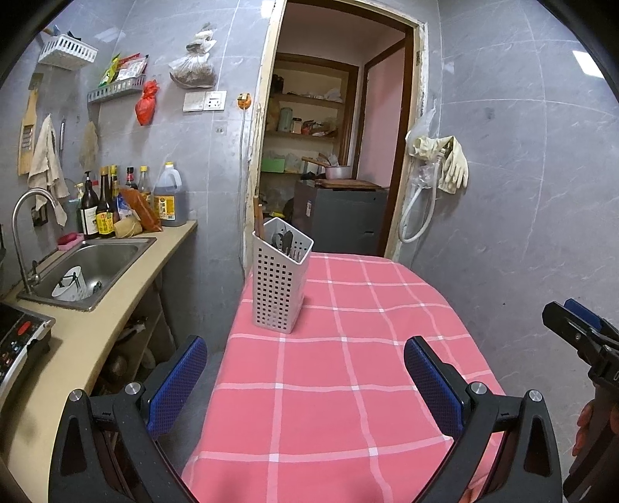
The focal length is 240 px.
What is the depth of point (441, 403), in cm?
6.6
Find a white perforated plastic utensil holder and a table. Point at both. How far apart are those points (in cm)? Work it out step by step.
White perforated plastic utensil holder: at (282, 279), depth ≈ 35.2 cm
Table: at (347, 366), depth ≈ 33.0 cm
Offset across the image ≈ 16.3 cm
Depth offset = 35.2 − 33.0 = 2.2 cm
Straight-line distance = √(offset across the image² + depth offset²) = √(16.3² + 2.2²) = 16.4 cm
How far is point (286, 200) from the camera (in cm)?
211.0
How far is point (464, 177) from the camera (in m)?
0.751
